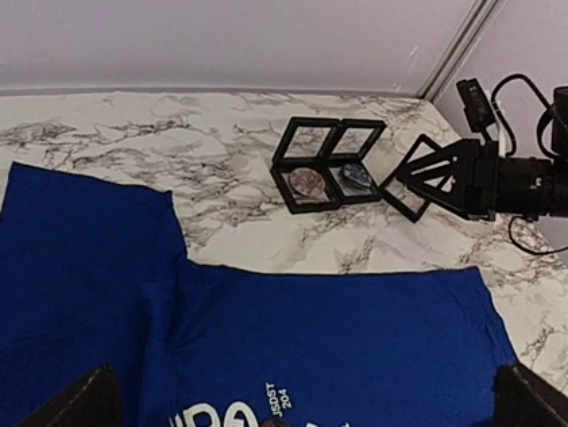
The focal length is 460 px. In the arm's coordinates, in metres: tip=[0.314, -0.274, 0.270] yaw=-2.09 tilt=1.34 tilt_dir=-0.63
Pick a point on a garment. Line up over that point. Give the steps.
Garment: pixel (302, 374)
Spot straight below the gripper: below the picture
Offset right in the picture ≈ 0.109 m
Offset up in the picture ≈ 0.128 m
Picture right, in the arm's axes = (cos(yaw), sin(yaw)) = (cos(-2.09), sin(-2.09)) = (-0.496, -0.868)
Picture up, in the arm's axes = (-sin(yaw), cos(yaw)) = (0.868, -0.496)
Move = offset right * picture right + offset up * picture up = 0.109 * (-0.496, -0.868) + 0.128 * (0.868, -0.496) = (0.057, -0.158) m
Target = tip + move = (0.314, -0.274) + (0.057, -0.158) = (0.371, -0.432) m
Distance to move = sqrt(0.057^2 + (-0.158)^2) = 0.168 m
Lined up to begin with (within 0.02 m)? 0.168 >= 0.02, so no
